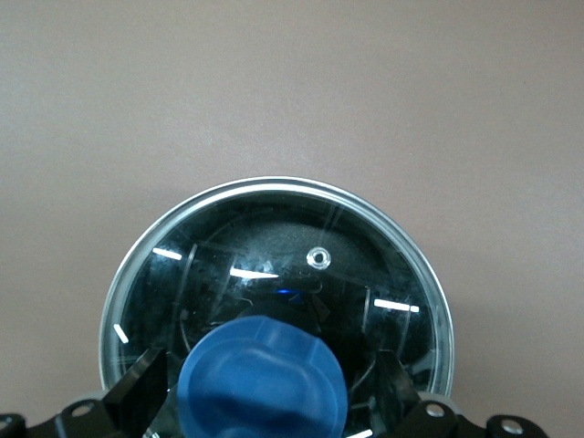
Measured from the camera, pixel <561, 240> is 252 millimeters away.
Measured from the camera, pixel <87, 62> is 259 millimeters away.
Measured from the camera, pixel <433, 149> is 254 millimeters away.
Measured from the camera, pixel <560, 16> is 250 millimeters away.
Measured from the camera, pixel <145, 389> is 129 millimeters away.
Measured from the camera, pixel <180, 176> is 258 millimeters away.
